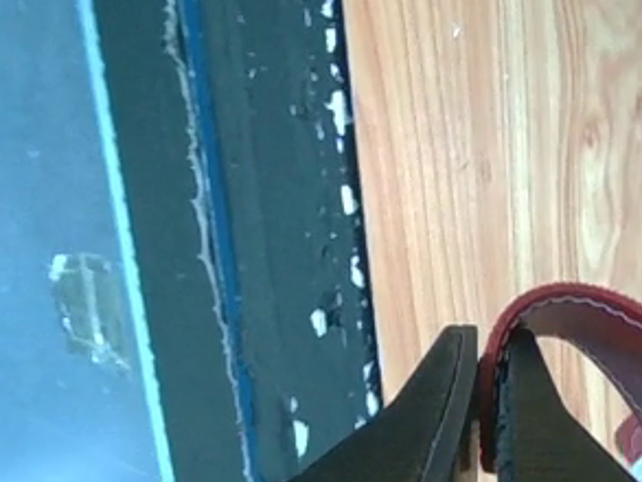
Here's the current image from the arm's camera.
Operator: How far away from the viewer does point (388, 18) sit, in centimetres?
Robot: Its depth is about 22.4 centimetres.
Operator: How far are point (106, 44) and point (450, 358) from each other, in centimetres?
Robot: The distance is about 23.2 centimetres.
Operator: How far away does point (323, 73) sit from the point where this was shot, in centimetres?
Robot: The depth is 24.8 centimetres.
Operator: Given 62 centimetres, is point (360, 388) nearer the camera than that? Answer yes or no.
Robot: Yes
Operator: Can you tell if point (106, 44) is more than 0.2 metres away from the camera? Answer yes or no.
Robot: Yes
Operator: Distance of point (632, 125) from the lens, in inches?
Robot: I'd estimate 6.9 inches.
